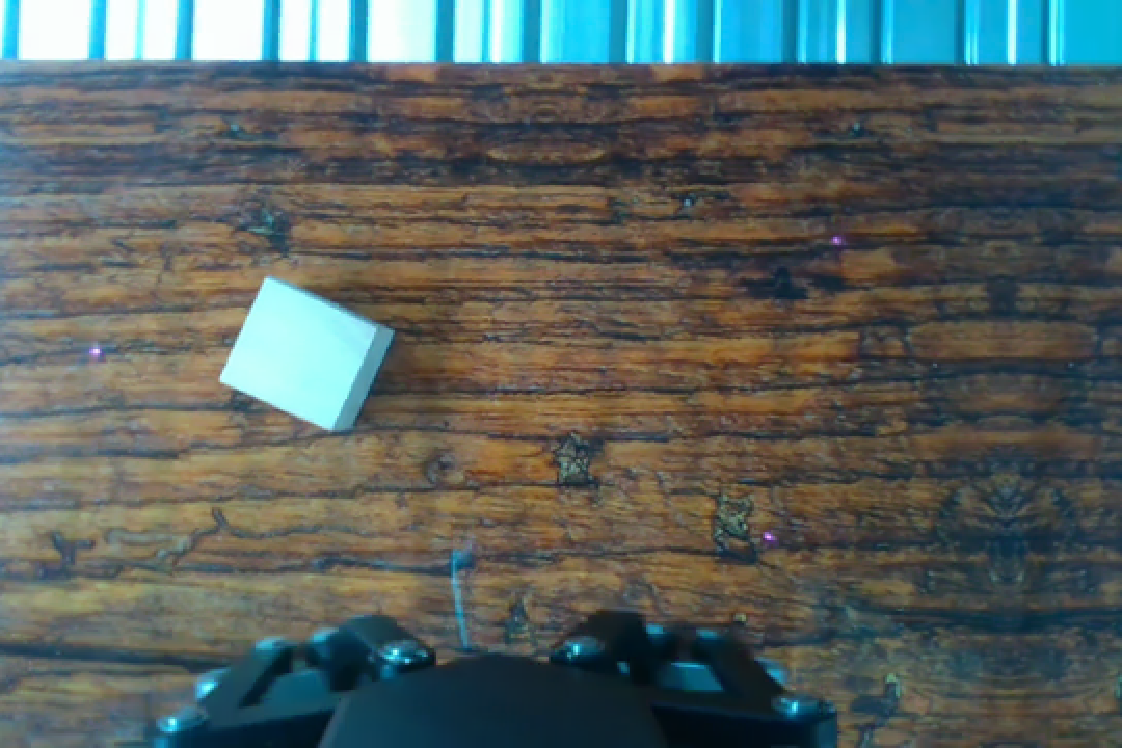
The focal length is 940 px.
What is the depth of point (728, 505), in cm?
42.6
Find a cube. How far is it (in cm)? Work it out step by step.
Position in the image: (308, 350)
Edge pixels: (282, 410), (330, 304)
Span in pixels = sqrt((330 - 282)^2 + (410 - 304)^2) = 116 px
True span ≈ 4.7 cm
Distance from the camera = focal length * true span / span in pixels = 940 * 4.7 / 116 = 38.1 cm
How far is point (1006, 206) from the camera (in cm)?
43.2
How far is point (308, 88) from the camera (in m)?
0.43
